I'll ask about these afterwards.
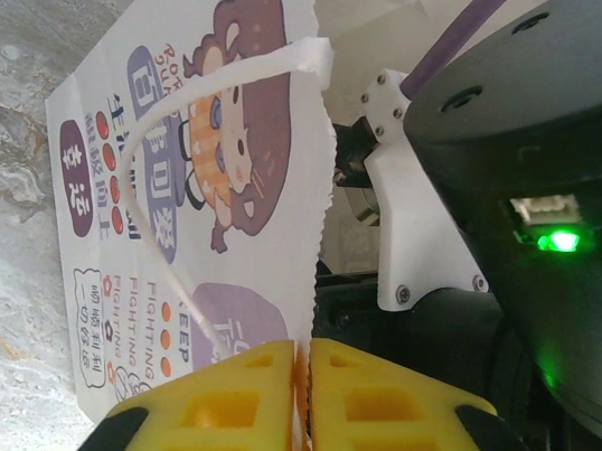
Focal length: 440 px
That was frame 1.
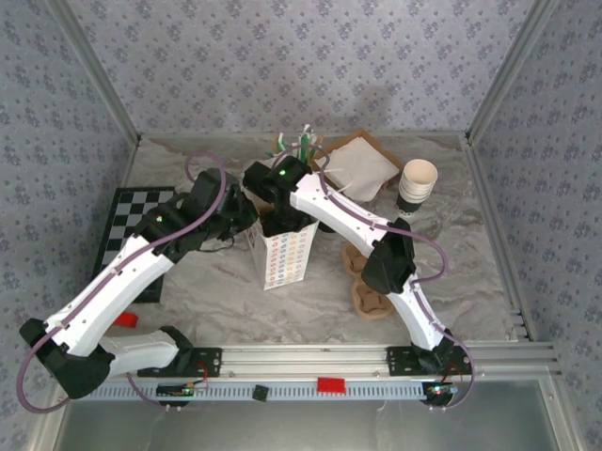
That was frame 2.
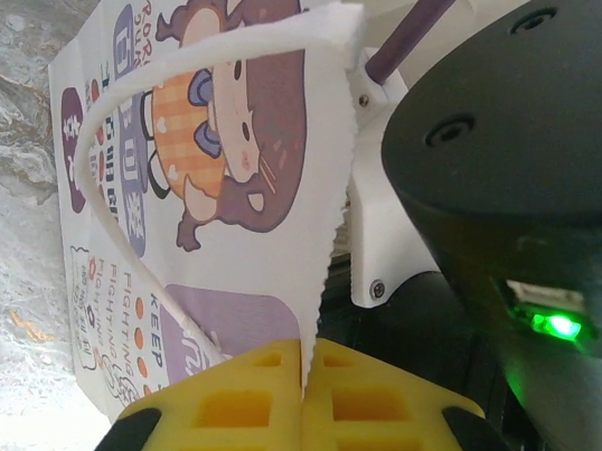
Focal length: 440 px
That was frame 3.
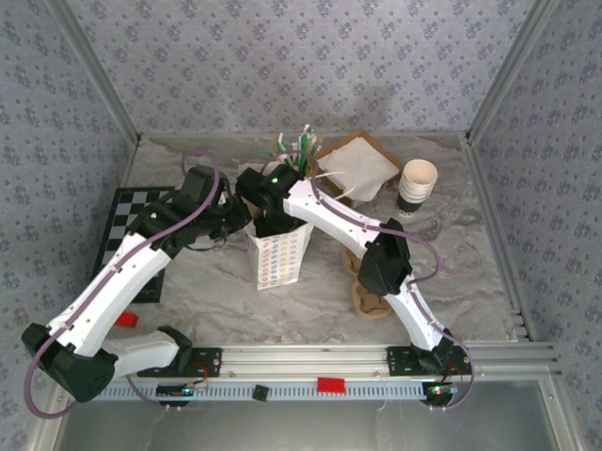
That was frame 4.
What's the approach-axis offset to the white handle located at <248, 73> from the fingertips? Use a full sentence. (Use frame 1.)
Along the gripper's pointing direction, the white handle located at <248, 73> lies ahead of the fingertips by 4 cm.
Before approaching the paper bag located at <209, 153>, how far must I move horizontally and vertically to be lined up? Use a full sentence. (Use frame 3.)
Getting the TCP in line with the paper bag located at <209, 153> takes 2 cm left and 3 cm up.
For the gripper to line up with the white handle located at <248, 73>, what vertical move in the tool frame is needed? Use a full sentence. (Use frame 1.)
The vertical component of the white handle located at <248, 73>'s offset from the gripper axis, in the wrist image, is 5 cm up.
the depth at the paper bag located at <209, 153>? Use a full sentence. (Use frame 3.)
From the lens, the paper bag located at <209, 153> is about 12 cm away.
